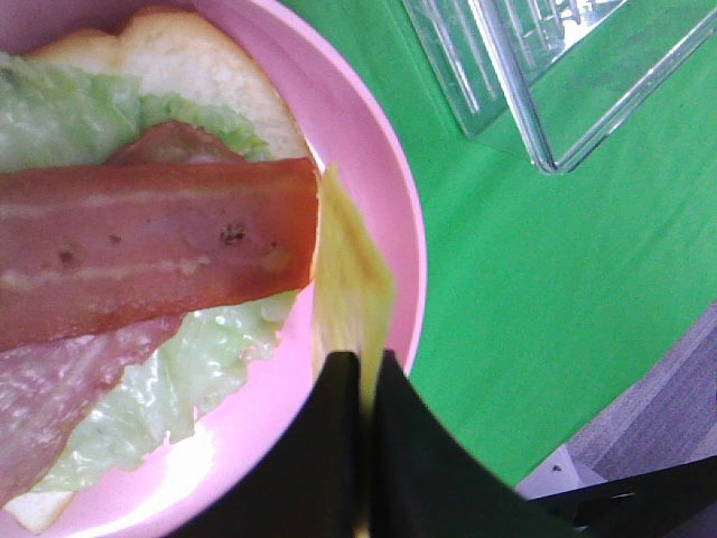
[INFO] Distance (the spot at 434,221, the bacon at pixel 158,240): 0.125 m
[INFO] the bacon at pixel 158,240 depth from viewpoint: 0.145 m
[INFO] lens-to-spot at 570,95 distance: 0.231 m
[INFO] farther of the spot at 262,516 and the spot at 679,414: the spot at 679,414
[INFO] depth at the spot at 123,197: 0.138 m
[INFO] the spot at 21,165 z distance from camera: 0.131 m
